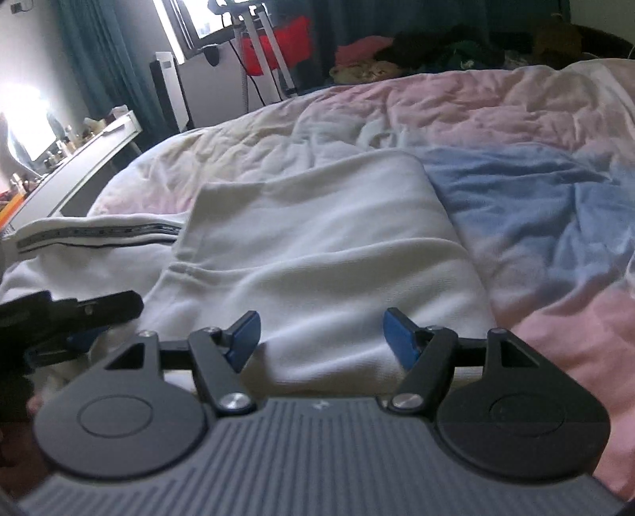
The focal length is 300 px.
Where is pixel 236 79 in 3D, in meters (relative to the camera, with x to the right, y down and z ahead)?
(-0.502, -0.974, 1.469)

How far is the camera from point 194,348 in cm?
8.0

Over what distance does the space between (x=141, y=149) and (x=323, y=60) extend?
1294mm

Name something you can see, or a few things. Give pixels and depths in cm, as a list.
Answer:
- bed (496, 119): 35.4 cm

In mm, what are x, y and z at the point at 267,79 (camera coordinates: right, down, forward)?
(-216, -647, 997)

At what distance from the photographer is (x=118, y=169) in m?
1.663

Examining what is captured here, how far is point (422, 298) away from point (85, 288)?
1.296ft

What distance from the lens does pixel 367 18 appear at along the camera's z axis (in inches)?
45.52

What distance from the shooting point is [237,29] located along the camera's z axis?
2.910 feet

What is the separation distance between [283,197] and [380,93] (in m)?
0.330

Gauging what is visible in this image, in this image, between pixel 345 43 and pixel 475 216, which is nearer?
pixel 475 216

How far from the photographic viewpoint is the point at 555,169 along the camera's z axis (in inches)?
10.16

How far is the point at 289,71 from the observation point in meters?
1.122

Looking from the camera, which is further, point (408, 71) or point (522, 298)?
point (408, 71)

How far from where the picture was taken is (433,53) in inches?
38.28

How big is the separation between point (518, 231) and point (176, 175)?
1.741 feet

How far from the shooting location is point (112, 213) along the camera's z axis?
433mm

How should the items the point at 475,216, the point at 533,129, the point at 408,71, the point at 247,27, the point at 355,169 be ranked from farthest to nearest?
the point at 408,71 > the point at 247,27 > the point at 533,129 > the point at 355,169 > the point at 475,216
